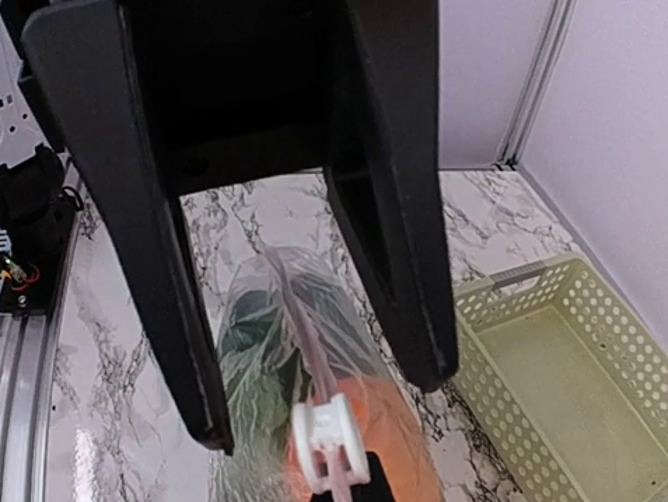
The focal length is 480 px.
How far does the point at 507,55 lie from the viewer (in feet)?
2.43

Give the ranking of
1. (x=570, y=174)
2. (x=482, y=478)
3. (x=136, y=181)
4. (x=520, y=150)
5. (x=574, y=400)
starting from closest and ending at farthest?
(x=136, y=181) < (x=482, y=478) < (x=574, y=400) < (x=570, y=174) < (x=520, y=150)

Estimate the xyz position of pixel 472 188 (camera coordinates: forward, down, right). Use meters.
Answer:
(0.743, -0.098, 0.221)

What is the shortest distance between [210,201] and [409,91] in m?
0.59

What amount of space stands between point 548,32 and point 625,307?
0.50m

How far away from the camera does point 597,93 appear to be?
653 mm

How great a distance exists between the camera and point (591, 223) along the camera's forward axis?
69.5 centimetres

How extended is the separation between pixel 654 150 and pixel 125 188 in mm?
698

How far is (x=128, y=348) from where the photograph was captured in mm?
449

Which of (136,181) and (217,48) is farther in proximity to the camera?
(217,48)

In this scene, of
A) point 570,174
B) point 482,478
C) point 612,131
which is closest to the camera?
point 482,478

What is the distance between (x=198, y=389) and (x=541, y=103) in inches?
34.33

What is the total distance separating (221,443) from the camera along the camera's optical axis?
6.7 centimetres

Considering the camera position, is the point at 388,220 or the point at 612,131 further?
the point at 612,131

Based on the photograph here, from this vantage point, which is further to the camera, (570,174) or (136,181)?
(570,174)

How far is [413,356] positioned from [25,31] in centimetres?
8.9

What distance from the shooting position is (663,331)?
56.0cm

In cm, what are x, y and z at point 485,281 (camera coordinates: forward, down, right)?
(46.9, 3.1, 15.2)

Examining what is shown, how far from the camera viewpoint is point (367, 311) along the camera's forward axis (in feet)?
1.72

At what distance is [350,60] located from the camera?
83 millimetres

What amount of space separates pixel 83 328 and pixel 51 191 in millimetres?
148

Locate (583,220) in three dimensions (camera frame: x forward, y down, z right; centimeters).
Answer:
(71.5, -4.6, 40.6)

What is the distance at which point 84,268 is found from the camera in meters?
0.51
